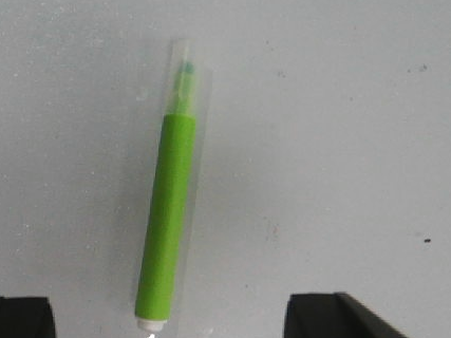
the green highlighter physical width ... 0.016 m
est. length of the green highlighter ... 0.132 m
